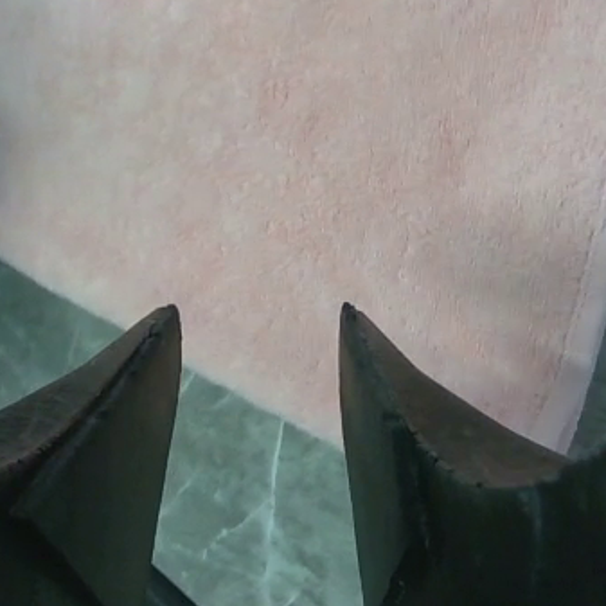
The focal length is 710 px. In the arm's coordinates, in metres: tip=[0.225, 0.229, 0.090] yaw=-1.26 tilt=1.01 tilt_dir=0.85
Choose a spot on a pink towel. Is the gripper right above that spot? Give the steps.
Pink towel: at (254, 71)
Going straight down, the gripper lands at: (407, 294)
Gap right in the picture: about -0.052 m
Gap up in the picture: about 0.066 m
Picture right, in the arm's axes = (cos(yaw), sin(yaw)) = (cos(-1.26), sin(-1.26)) = (0.306, -0.952)
Picture up, in the arm's axes = (-sin(yaw), cos(yaw)) = (0.952, 0.306)
Move = gap right * picture right + gap up * picture up = -0.052 * (0.306, -0.952) + 0.066 * (0.952, 0.306) = (0.047, 0.070) m
Goal = tip + move = (0.225, 0.229) + (0.047, 0.070) = (0.272, 0.299) m
Length of the move = sqrt(0.047^2 + 0.070^2) = 0.084 m
Lined up (within 0.02 m)? 0.084 >= 0.02, so no
